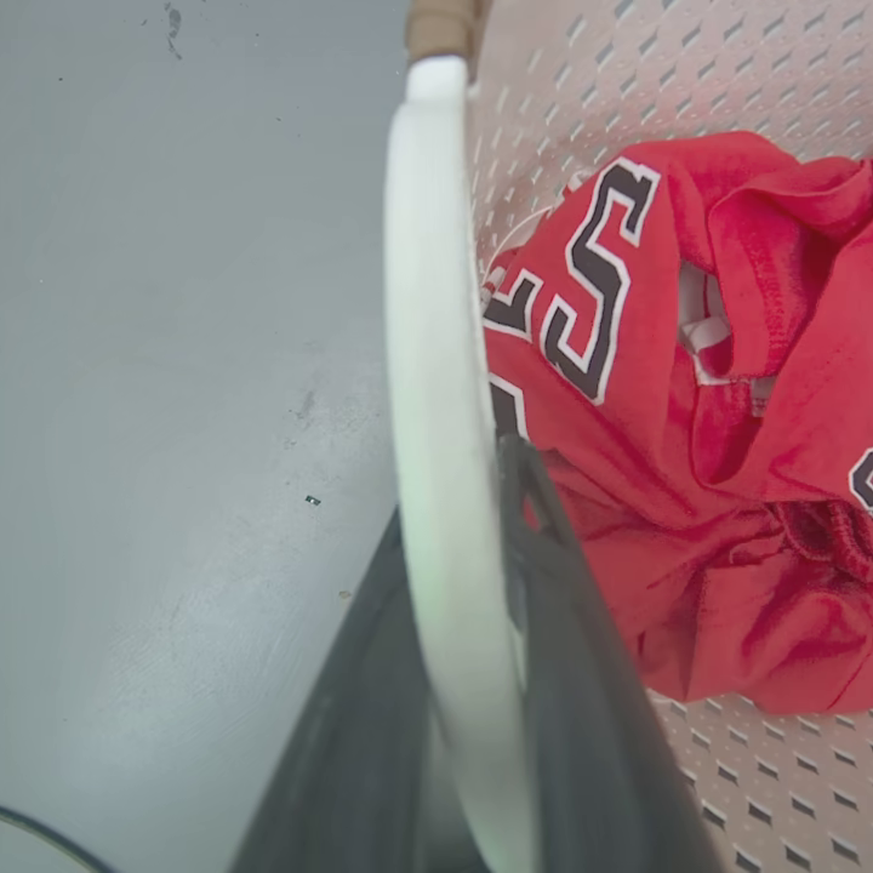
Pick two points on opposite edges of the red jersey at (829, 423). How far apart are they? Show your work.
Physical size ≈ 18.8 cm
Endpoints: (792, 157), (869, 708)
Size in pixels = √((869 - 792)² + (708 - 157)²) = 556 px
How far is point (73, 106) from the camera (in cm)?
23.7
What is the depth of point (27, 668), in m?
0.221
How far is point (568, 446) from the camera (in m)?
0.180
